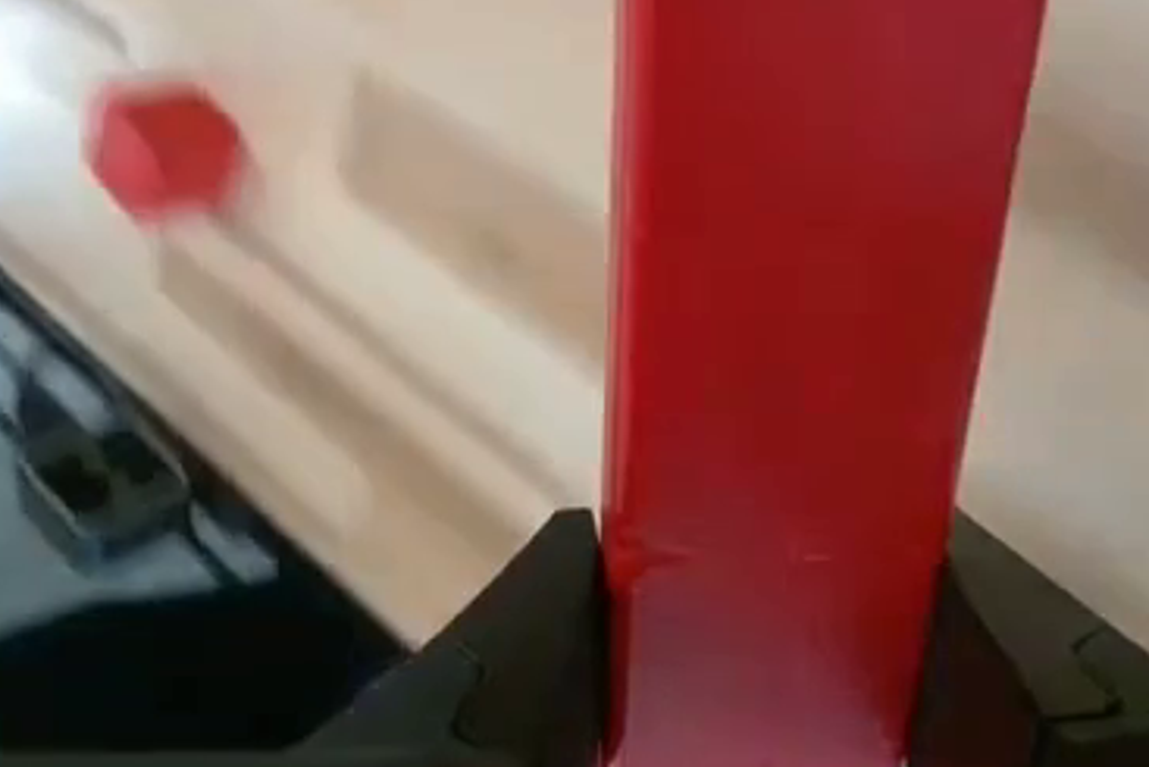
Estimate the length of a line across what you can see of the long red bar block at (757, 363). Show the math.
Physical size ≈ 2.8 cm
Opposite edges: (613, 359), (976, 370)
Apparent size = sqrt((976 - 613)^2 + (370 - 359)^2) = 363 px
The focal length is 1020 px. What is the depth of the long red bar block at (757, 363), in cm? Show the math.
Depth = focal length * physical size / apparent size = 1020 * 2.8 / 363 = 7.9 cm
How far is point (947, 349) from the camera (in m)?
0.08
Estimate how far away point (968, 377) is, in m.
0.08
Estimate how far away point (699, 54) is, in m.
0.07
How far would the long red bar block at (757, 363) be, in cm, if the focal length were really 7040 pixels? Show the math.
Depth = focal length * physical size / apparent size = 7040 * 2.8 / 363 = 54.3 cm
